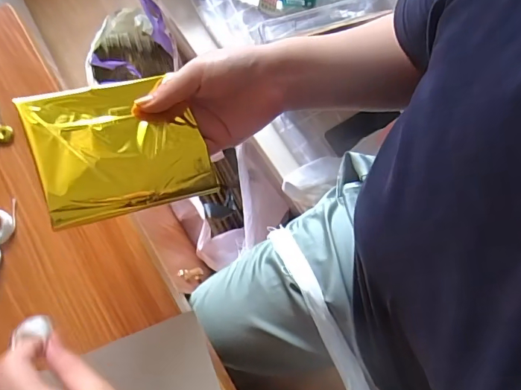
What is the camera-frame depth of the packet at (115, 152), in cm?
33.3
